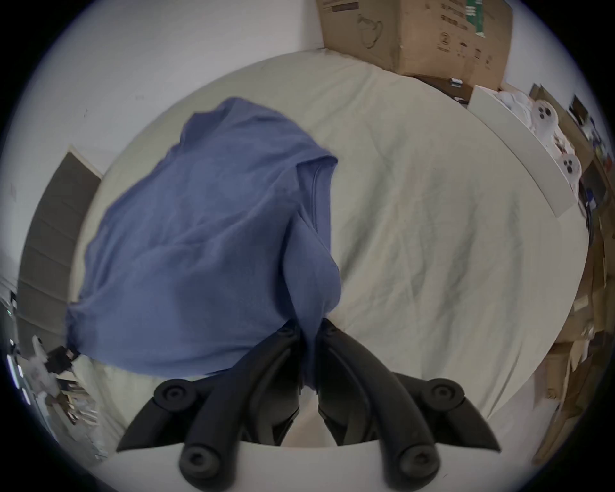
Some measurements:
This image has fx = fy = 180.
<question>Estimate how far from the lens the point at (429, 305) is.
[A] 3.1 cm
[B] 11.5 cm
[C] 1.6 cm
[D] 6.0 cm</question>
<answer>B</answer>
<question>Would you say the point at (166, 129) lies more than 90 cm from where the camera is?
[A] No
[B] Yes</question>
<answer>A</answer>
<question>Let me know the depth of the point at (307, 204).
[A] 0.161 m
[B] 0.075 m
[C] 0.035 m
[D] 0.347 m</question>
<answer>A</answer>
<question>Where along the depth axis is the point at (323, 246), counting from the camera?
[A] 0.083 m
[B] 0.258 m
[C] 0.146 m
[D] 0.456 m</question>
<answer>C</answer>
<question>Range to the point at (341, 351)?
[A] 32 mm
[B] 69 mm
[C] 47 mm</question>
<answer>B</answer>
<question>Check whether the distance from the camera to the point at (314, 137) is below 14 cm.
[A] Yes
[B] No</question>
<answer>B</answer>
